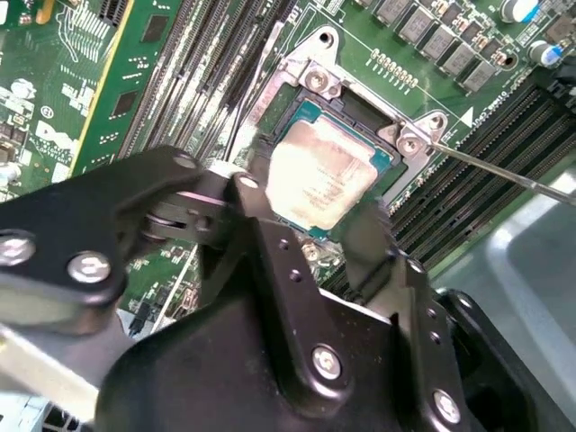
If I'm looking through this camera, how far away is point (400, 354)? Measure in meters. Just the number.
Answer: 0.079
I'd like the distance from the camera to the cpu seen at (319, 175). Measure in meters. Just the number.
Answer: 0.152
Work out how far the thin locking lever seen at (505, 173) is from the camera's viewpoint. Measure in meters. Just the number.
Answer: 0.109
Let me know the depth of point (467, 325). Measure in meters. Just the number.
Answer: 0.103
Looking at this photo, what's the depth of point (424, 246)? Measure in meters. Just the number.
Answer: 0.178
